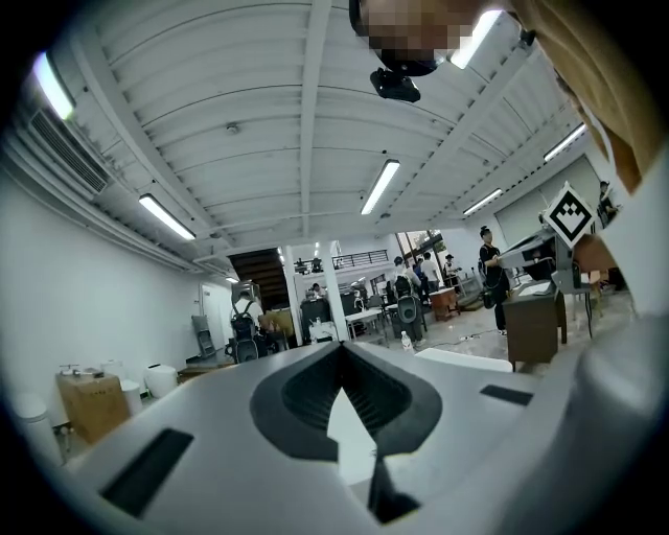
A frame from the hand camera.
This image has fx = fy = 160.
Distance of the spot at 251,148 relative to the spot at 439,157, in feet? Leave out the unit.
8.0

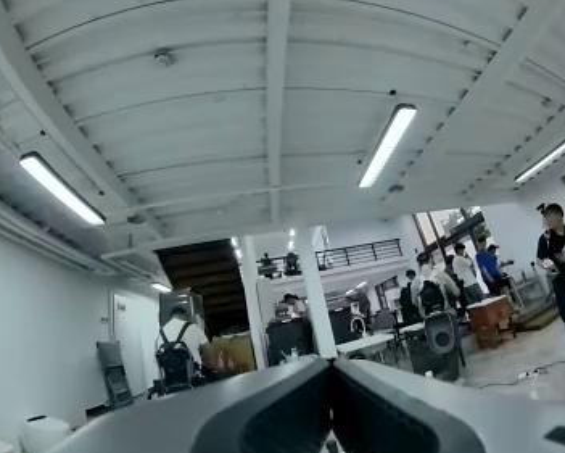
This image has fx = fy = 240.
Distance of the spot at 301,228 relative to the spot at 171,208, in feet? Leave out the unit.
5.7

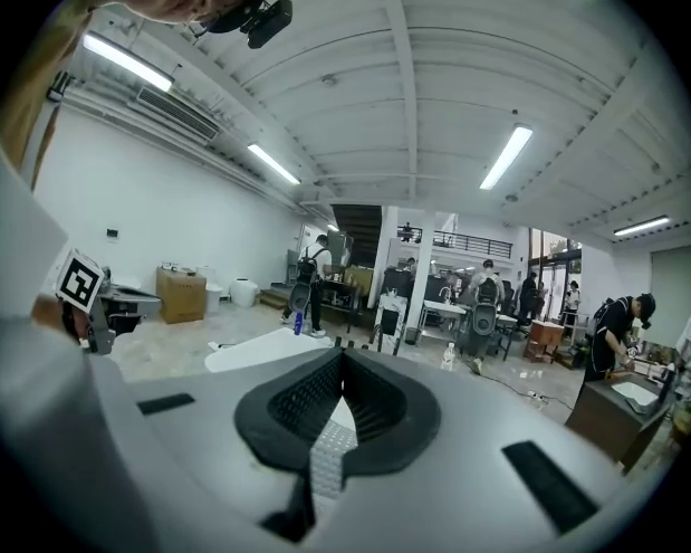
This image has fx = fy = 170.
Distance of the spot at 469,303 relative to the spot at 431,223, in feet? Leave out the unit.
5.9

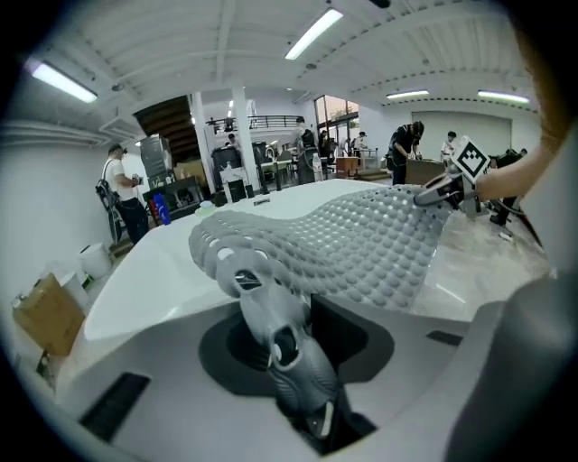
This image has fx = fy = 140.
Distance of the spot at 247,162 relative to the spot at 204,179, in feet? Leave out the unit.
3.0

